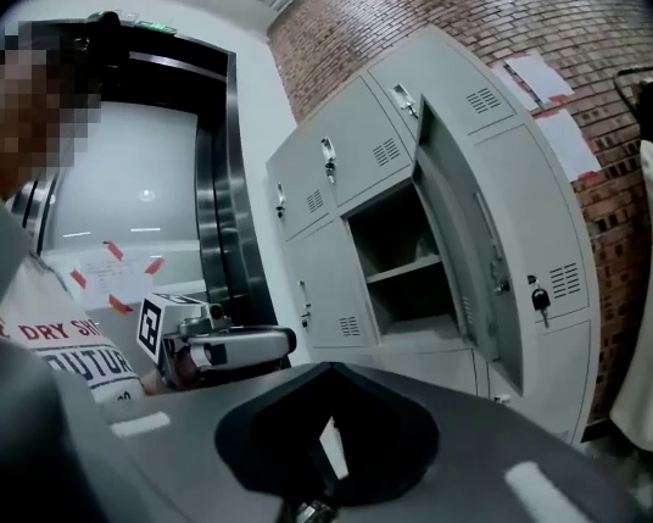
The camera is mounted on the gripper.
Compare the depth of the point at (x=306, y=359) and the point at (x=383, y=352). Which is farther? -> The point at (x=306, y=359)
How far away from the viewer does the point at (x=179, y=244) sit (cm)? -> ~69.2 centimetres
Estimate the distance that separates the point at (x=179, y=244) and the point at (x=172, y=333). In cm, please. -> ~73.3 centimetres
depth from camera for the point at (x=400, y=124)
In cm, please. -> ~43.2 centimetres
